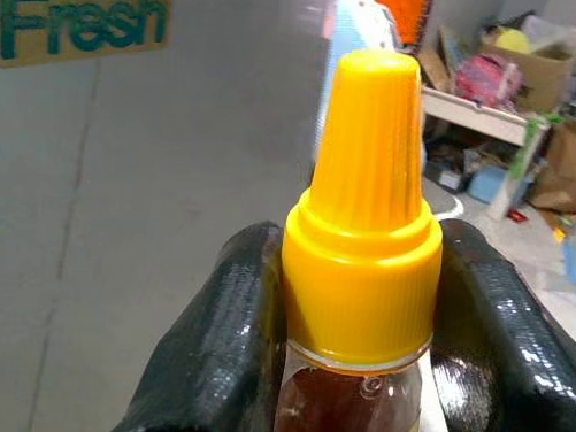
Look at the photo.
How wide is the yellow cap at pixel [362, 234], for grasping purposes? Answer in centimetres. 2.3 centimetres
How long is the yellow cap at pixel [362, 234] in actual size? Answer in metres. 0.052 metres
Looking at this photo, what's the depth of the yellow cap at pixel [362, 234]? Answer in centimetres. 7.2 centimetres
